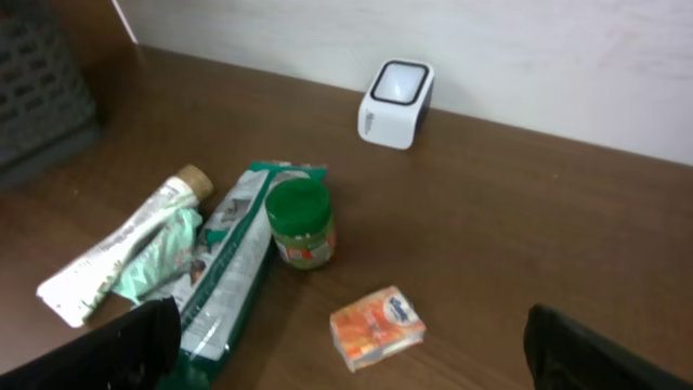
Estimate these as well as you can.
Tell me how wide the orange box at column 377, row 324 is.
Something like 5.6 centimetres.
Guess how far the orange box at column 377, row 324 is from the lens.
That's 32.3 centimetres.
